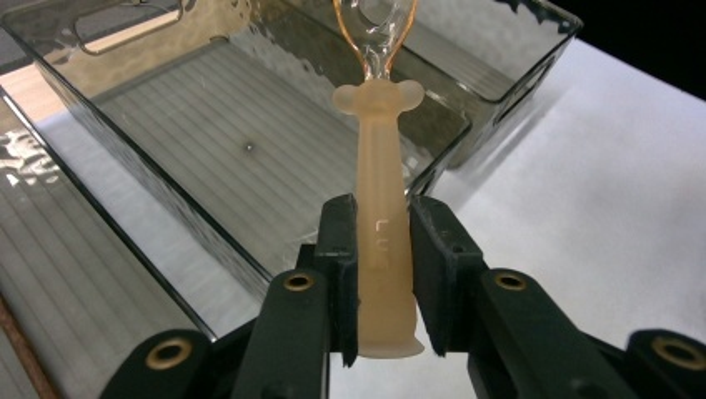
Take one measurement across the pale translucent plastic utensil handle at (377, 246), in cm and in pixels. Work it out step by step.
Physical size ≈ 6.7 cm
Edges: (377, 356), (378, 80)
Apparent size = √((378 - 377)² + (356 - 80)²) = 276 px
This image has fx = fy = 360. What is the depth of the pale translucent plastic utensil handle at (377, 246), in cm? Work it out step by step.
Depth = focal length × physical size / apparent size = 360 × 6.7 / 276 = 8.7 cm
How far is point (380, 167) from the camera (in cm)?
8.7
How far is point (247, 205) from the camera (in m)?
0.26
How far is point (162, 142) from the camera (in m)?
0.28
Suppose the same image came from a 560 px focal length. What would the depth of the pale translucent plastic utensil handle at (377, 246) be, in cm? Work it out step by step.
Depth = focal length × physical size / apparent size = 560 × 6.7 / 276 = 13.6 cm
